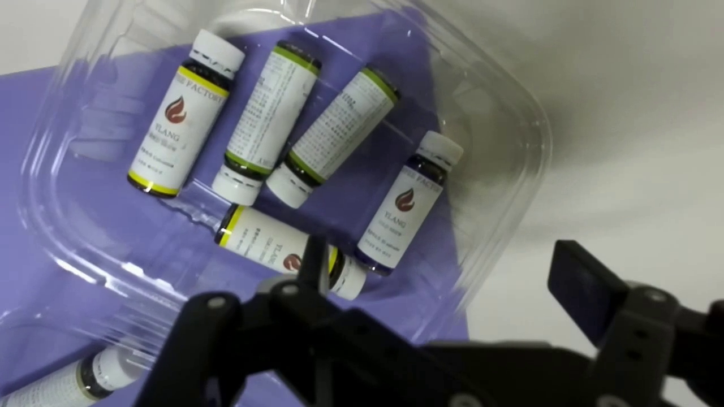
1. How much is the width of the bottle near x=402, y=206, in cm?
2.3 cm
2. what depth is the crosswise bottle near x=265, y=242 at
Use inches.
8.1 in
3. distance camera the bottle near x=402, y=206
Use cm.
21.3 cm
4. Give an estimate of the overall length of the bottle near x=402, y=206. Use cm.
7.9 cm
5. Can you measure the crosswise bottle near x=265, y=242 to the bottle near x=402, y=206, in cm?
7.1 cm
